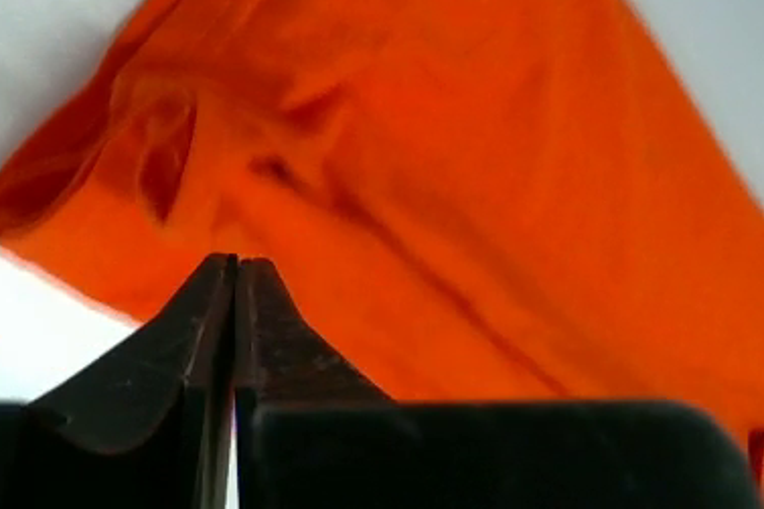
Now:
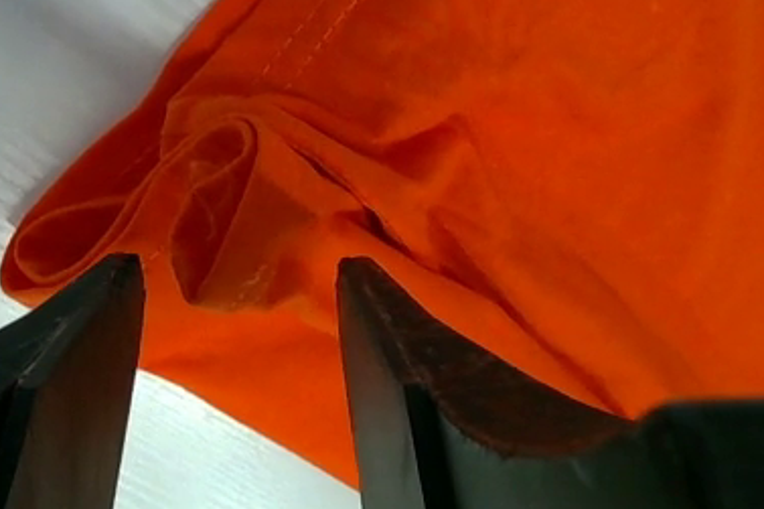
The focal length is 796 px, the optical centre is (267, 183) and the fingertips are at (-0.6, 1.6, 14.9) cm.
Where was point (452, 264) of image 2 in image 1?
[343, 202]
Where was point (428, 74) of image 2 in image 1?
[317, 53]
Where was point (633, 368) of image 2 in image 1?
[489, 284]
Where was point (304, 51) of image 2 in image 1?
[220, 36]
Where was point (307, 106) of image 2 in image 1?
[226, 78]
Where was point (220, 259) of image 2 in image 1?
[180, 195]
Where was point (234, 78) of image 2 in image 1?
[164, 60]
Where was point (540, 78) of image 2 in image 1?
[403, 54]
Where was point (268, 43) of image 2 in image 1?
[191, 30]
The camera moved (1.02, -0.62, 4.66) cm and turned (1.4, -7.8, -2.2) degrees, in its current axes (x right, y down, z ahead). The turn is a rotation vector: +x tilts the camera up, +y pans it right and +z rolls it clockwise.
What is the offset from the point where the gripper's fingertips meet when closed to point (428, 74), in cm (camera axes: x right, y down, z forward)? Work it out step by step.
In image 1: (317, 53)
Lens distortion: small
With the camera's turn undone = (317, 53) rotated by (-1.4, 7.8, 2.2) degrees = (432, 75)
Parallax in x = 432 − 428 = 4 px, too small to triangulate
Depth by eye ≈ 17.8 cm
Right of the camera = (x − centre x) × depth ÷ focal length = (428 − 267) × 17.8 ÷ 796 = 3.6 cm
Down from the camera = (y − centre y) × depth ÷ focal length = (74 − 183) × 17.8 ÷ 796 = -2.4 cm
Offset = (right, down, depth) − fingertips = (3.6, -2.4, 17.8) − (-0.6, 1.6, 14.9) = (4.2, -4.0, 2.9) cm
Between the fingers? no
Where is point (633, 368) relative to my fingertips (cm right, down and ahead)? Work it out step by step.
In image 1: (489, 284)
Lens distortion: small
With the camera's turn undone = (489, 284) rotated by (-1.4, 7.8, 2.2) degrees = (607, 320)
Parallax in y = 320 − 368 = -48 px
Pixels from centre = 320 − 183 = 137 px
Depth = (focal length × move down − pixels from centre × move ahead) ÷ parallax = (796 × (-0.62) − 137 × 4.66) ÷ (-48) = (-493.52 − 638.42) ÷ (-48) = -1131.94 ÷ (-48) = 23.6 cm
Right of the camera = (x − centre x) × depth ÷ focal length = (633 − 267) × 23.6 ÷ 796 = 10.9 cm
Down from the camera = (y − centre y) × depth ÷ focal length = (368 − 183) × 23.6 ÷ 796 = 5.5 cm
Offset = (right, down, depth) − fingertips = (10.9, 5.5, 23.6) − (-0.6, 1.6, 14.9) = (11.5, 3.9, 8.7) cm
Between the fingers? no
